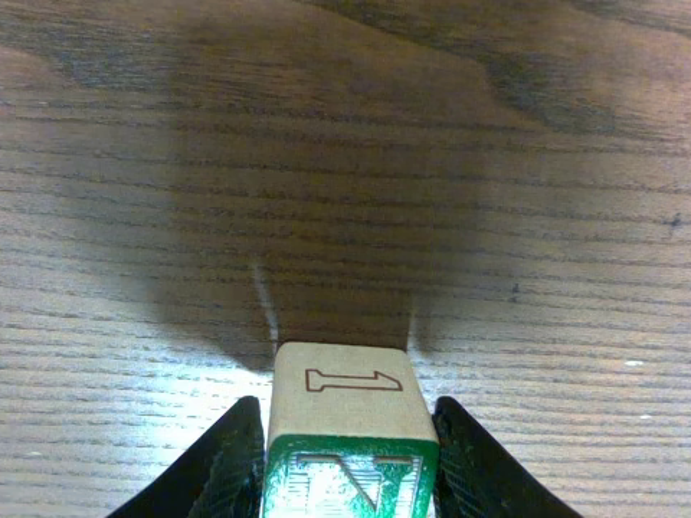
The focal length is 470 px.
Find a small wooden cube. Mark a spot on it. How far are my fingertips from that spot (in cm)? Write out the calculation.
Where the fingertips would meet: pixel (337, 424), depth ≈ 9.5 cm
Small wooden cube: pixel (353, 438), depth ≈ 7.6 cm
Forward = object depth - fingertip depth = 7.6 - 9.5 = -1.9 cm
Right of the fingertips ≈ 0.3 cm
Down from the fingertips ≈ -0.5 cm
Distance = √(forward² + right² + down²) = √((-1.9)² + 0.3² + (-0.5)²) = 2.0 cm
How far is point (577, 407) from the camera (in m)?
0.117
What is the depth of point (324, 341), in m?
0.105
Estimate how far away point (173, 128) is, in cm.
8.7
